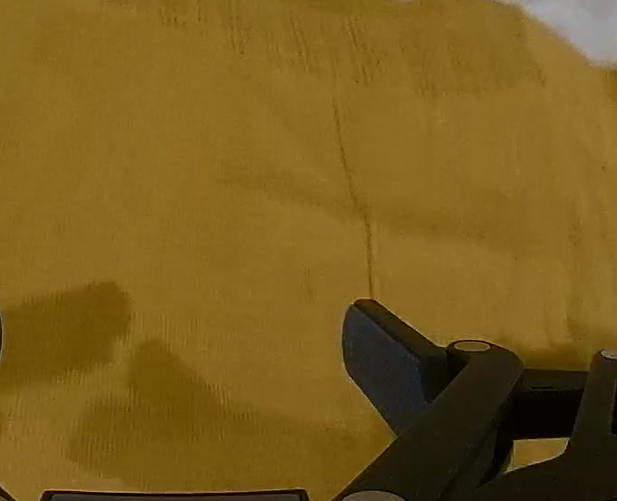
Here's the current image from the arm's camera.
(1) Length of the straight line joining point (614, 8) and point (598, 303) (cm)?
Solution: Close to 28 cm.
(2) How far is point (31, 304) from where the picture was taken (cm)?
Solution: Its depth is about 19 cm.
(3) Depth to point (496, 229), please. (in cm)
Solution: 28 cm or so.
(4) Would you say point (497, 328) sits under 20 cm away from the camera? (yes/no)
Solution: No
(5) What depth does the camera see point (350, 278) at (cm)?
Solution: Estimated at 25 cm.
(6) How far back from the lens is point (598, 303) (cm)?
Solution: It's roughly 29 cm from the lens.
